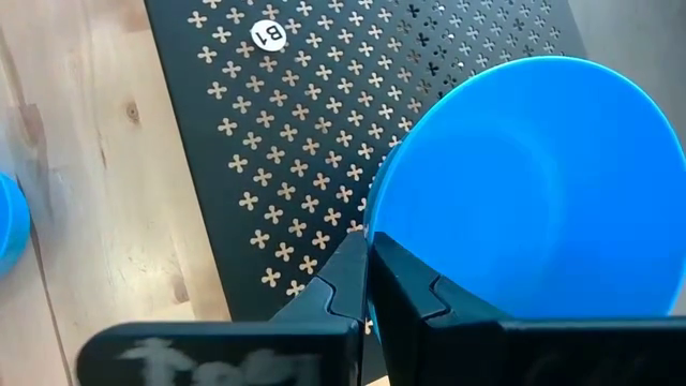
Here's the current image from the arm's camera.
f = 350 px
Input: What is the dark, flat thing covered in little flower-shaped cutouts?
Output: It looks like a perforated black panel or rack, with rows of small four-petalled holes.
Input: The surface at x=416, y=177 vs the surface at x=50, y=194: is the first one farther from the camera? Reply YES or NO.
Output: NO
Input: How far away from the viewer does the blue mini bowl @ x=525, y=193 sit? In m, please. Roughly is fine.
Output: 0.15 metres
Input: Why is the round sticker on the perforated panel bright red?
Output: The round sticker isn't red; it's white with dark lettering.
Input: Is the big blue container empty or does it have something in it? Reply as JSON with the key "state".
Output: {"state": "empty"}
